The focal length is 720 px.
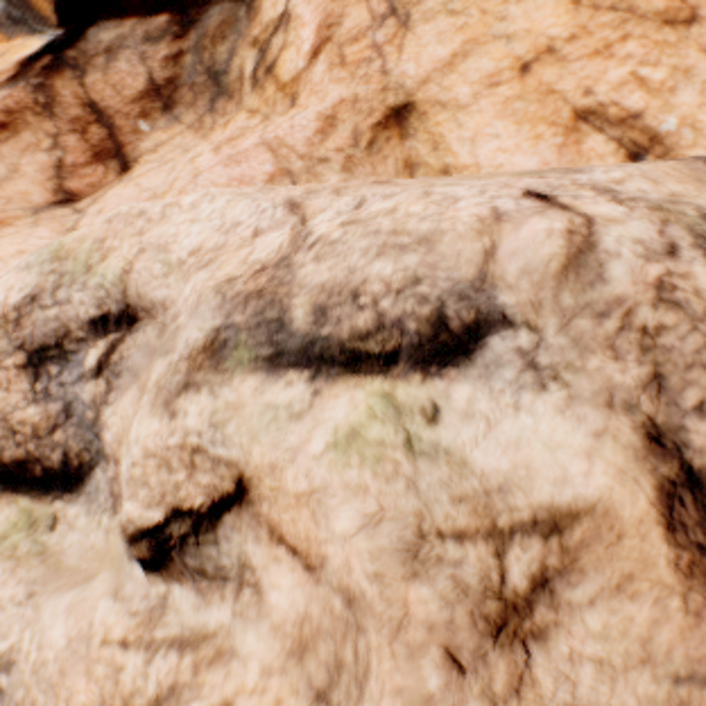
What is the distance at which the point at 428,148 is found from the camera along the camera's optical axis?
7536 millimetres

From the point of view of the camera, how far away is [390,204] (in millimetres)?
3164

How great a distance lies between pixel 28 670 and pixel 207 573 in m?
1.20

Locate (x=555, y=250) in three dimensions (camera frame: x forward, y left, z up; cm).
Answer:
(257, -73, 38)

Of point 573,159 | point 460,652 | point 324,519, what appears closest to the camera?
point 460,652

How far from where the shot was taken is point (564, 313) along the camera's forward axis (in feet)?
8.67

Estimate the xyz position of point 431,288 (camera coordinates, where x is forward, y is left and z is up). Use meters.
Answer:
(2.76, -0.30, 0.26)

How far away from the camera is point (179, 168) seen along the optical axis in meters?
8.46

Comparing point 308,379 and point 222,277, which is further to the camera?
point 222,277

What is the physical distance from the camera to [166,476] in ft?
11.4

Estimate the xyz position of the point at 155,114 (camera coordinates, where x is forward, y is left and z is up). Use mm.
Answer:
(9680, 2745, 3339)

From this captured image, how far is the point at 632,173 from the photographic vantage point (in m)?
3.24

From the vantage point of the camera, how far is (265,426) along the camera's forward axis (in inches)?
121

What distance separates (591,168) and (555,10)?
514cm

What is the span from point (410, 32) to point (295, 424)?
668 cm

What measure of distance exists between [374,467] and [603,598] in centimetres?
86

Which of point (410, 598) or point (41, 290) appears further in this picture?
point (41, 290)

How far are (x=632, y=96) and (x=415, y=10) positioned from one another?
9.34ft

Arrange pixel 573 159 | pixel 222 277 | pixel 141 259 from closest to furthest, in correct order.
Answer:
pixel 222 277 → pixel 141 259 → pixel 573 159

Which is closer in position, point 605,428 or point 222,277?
point 605,428

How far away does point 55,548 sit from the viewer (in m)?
4.40

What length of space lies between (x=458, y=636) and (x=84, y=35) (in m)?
10.3

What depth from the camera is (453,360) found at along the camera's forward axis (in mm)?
2707
